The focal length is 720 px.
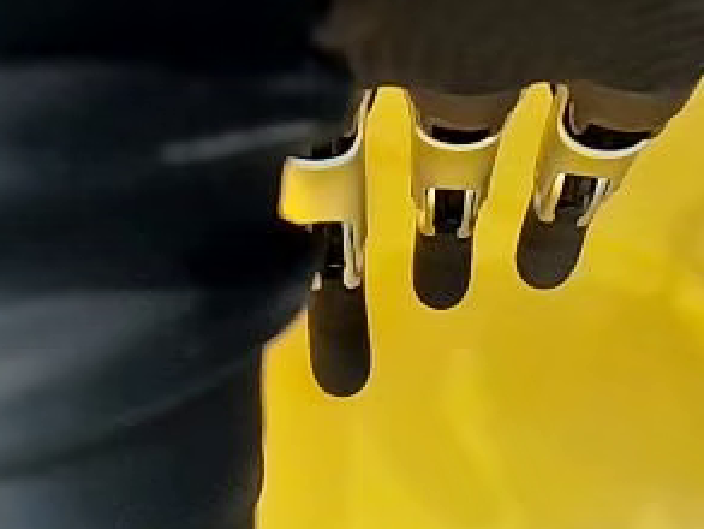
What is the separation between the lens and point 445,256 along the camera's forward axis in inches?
6.27

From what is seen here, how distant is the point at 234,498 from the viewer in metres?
0.064

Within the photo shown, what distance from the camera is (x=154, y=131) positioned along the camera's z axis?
50mm

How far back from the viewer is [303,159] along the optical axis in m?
0.124

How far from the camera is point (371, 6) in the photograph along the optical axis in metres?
0.067

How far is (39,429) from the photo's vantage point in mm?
52

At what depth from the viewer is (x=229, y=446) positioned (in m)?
0.063

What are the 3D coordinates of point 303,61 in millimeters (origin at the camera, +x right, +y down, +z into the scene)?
(-4, -15, 57)

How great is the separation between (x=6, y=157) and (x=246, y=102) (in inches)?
0.64

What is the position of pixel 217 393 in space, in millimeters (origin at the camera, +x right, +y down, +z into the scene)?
(-11, 11, 60)

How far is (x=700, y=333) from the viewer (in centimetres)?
26.0

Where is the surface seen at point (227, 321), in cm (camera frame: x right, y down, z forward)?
(-1.0, 0.5, 5.8)

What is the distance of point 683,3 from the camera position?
76 mm
